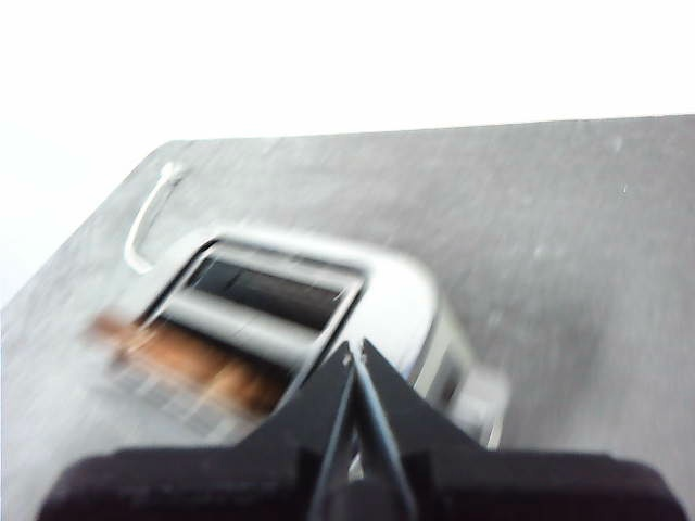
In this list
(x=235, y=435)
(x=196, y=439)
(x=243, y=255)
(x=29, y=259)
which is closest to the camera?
(x=235, y=435)

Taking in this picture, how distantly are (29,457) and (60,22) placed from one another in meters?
0.707

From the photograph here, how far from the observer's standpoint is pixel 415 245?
531 millimetres

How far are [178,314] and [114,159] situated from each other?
753 mm

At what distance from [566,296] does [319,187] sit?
1.222ft

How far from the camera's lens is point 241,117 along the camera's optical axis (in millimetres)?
834

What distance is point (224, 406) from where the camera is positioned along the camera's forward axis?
25.8 centimetres

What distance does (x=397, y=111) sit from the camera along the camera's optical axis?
2.156 ft

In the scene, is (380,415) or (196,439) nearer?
(380,415)

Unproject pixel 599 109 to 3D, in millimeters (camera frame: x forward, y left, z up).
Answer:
(522, -258, 159)

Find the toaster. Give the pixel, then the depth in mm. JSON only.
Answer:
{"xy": [325, 288], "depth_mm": 286}

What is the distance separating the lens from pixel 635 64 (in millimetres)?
465

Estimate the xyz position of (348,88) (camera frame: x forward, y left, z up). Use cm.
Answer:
(66.5, 1.1, 23.1)

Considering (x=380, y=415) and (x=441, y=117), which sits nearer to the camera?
(x=380, y=415)

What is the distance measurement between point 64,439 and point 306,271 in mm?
455

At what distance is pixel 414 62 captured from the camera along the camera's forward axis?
1.905ft

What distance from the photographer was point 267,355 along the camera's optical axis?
272 mm

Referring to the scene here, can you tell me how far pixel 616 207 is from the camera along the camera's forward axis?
17.78 inches
